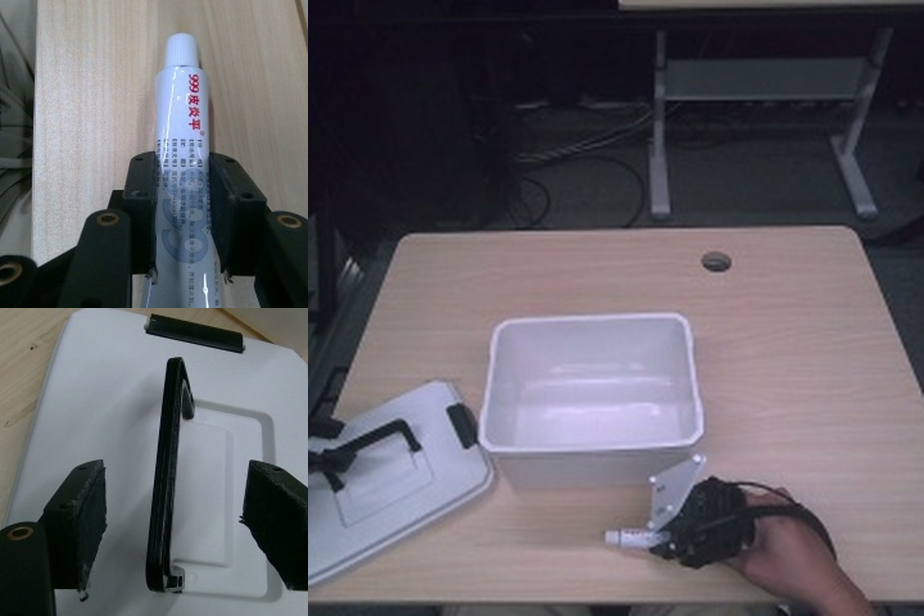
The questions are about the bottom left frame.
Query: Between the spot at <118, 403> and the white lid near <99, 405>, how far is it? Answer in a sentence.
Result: That's roughly 1.2 cm.
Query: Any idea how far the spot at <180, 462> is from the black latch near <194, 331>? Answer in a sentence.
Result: I get 9.7 cm.
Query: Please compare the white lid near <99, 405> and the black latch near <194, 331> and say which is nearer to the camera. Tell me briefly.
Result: The white lid.
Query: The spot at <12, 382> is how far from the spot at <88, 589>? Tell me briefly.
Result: approx 14.2 cm
